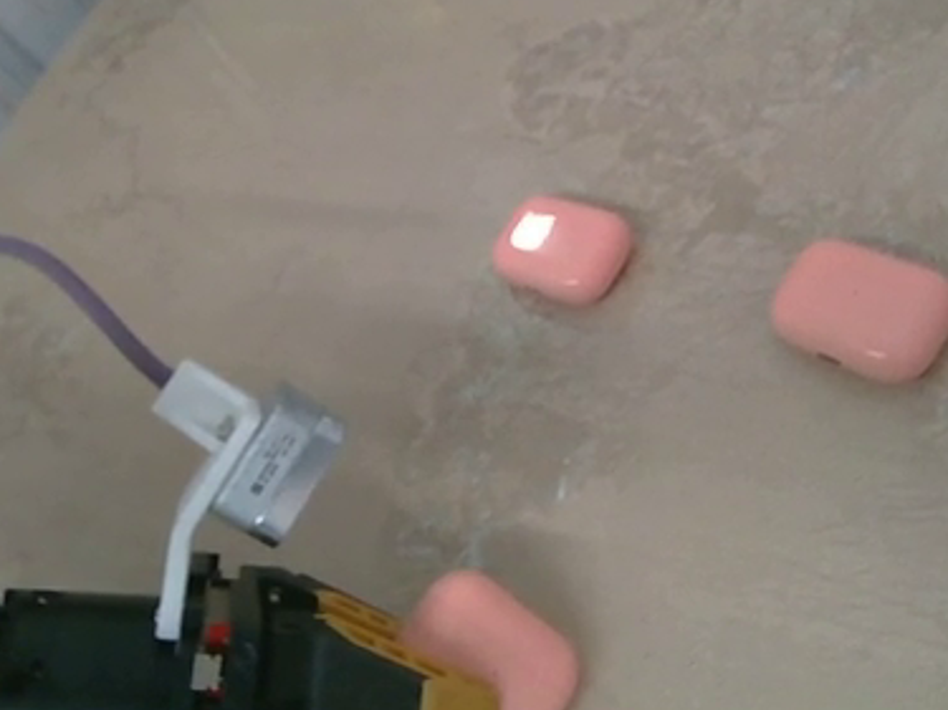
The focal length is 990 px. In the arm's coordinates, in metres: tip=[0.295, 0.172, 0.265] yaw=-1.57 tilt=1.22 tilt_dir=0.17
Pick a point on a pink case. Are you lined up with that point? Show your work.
Pink case: at (873, 312)
Where the gripper would land, going straight down: below the image
Error right in the image ≈ 0.045 m
Error up in the image ≈ 0.174 m
Image right, in the arm's axes = (cos(yaw), sin(yaw)) = (cos(-1.57), sin(-1.57)) = (0.001, -1.000)
Image up, in the arm's axes = (-sin(yaw), cos(yaw)) = (1.000, 0.001)
Move = error right · image right + error up · image up = 0.045 · (0.001, -1.000) + 0.174 · (1.000, 0.001) = (0.174, -0.045) m
Goal = tip + move = (0.295, 0.172) + (0.174, -0.045) = (0.469, 0.127) m
Length of the move = √(0.174² + (-0.045)²) = 0.180 m
Lined up (within 0.02 m)? 0.180 ≥ 0.02, so no
